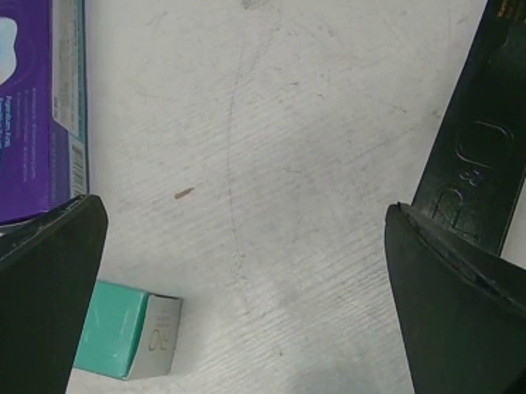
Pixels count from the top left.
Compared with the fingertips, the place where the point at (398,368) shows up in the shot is lower.
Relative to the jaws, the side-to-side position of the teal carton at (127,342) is 0.055 m left.
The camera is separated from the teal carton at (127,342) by 0.248 m.
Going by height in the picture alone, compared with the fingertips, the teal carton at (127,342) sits lower.
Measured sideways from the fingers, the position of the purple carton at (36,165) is 0.115 m left.
